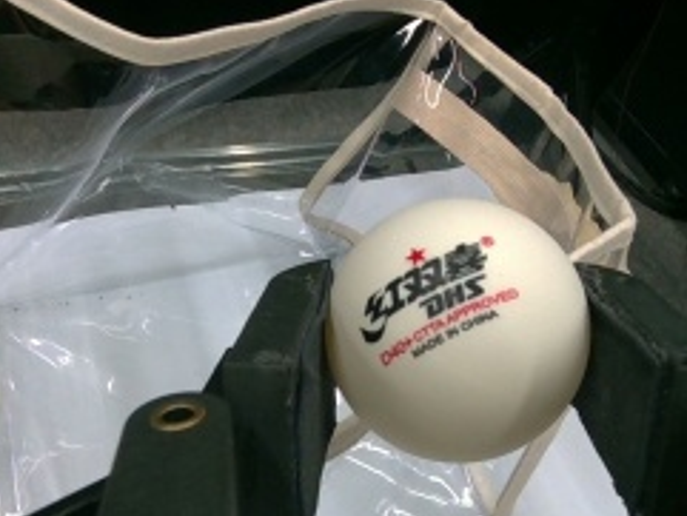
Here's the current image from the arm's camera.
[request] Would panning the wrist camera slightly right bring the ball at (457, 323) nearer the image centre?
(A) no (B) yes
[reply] B
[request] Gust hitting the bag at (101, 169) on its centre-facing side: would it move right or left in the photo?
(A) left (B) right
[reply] A
